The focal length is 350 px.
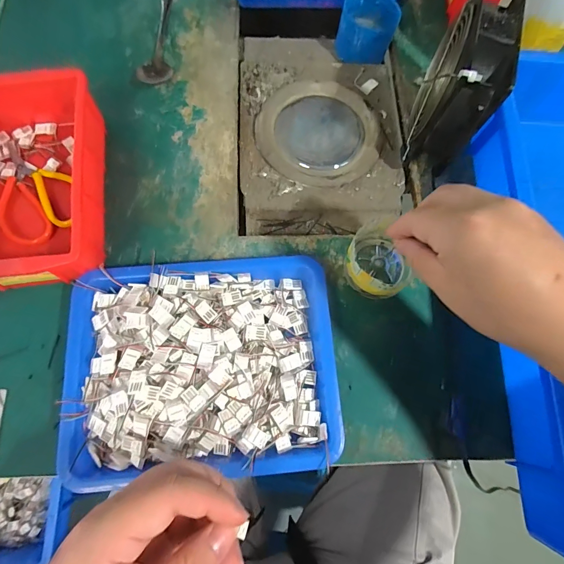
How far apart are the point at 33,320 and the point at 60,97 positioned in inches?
8.30

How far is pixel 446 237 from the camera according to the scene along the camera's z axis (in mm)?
204

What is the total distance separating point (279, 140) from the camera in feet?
1.238

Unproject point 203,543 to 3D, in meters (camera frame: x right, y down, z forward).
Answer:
(-0.043, 0.143, 0.192)

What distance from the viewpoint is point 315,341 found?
31.0 centimetres

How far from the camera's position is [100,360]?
0.903ft

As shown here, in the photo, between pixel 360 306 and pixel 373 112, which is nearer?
pixel 360 306

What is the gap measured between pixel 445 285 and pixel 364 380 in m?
0.128

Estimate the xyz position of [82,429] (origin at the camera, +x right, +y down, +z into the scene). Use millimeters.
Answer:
(-154, 114, 272)

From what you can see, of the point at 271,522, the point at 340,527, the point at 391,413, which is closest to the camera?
the point at 391,413

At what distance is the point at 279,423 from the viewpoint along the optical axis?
27.9 cm

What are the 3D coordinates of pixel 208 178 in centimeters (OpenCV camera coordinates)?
(-7.6, -10.7, 36.3)

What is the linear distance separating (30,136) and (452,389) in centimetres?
47.5

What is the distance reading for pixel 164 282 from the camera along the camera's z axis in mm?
302

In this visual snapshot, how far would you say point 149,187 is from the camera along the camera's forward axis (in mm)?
356

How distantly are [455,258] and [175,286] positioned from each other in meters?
0.217

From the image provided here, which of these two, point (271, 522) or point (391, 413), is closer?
point (391, 413)

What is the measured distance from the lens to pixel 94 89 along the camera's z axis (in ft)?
1.235

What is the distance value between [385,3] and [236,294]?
35.8 cm

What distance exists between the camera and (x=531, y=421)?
27.0 centimetres

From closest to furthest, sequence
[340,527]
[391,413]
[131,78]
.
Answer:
[391,413] < [131,78] < [340,527]

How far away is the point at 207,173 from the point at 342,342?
0.714ft

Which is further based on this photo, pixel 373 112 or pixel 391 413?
pixel 373 112
